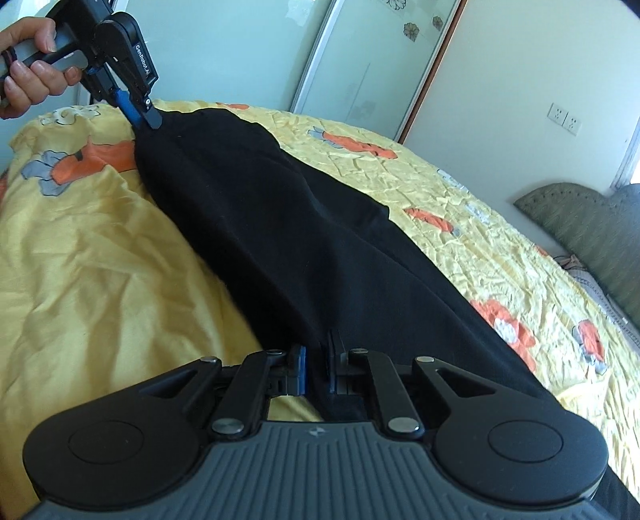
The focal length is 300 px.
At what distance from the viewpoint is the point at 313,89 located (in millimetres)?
1008

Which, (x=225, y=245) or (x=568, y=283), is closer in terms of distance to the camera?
(x=225, y=245)

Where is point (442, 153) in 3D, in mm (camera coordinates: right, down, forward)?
(678, -619, 1434)

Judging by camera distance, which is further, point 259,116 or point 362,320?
point 259,116

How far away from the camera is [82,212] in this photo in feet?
0.552

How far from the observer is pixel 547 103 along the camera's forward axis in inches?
37.28

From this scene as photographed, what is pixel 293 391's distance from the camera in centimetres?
9.2

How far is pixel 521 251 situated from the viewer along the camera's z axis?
1.561 ft

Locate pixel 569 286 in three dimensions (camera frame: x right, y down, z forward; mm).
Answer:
(567, 43, 494)

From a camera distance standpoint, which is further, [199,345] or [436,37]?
[436,37]

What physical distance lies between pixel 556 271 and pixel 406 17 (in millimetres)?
1234

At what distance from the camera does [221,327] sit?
0.144 metres

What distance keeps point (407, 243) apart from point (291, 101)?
0.968 metres

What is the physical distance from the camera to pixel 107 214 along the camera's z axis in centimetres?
17.5

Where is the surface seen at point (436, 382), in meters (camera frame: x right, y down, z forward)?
(0.032, 0.031, 0.072)

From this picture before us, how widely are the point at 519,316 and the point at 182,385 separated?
1.141 feet

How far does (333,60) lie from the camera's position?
0.958m

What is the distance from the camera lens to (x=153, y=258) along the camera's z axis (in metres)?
0.158

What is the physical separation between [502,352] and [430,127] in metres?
1.570

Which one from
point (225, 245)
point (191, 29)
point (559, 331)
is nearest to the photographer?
point (225, 245)

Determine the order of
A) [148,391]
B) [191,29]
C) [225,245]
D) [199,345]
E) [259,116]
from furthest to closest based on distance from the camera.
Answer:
[191,29]
[259,116]
[225,245]
[199,345]
[148,391]

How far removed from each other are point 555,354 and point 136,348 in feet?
1.275

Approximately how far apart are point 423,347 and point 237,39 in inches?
39.77
